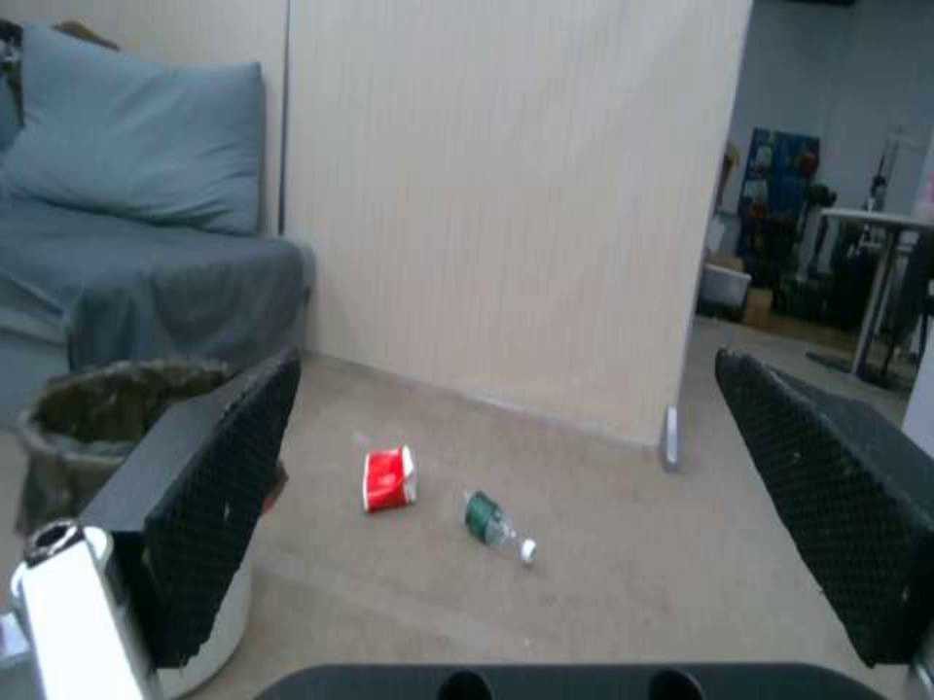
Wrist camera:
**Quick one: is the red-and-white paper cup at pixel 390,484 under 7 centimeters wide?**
no

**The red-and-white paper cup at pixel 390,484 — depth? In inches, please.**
37.5 inches

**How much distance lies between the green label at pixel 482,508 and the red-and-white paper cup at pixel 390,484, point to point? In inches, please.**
7.3 inches

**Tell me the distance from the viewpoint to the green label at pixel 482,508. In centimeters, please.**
92.6 centimeters

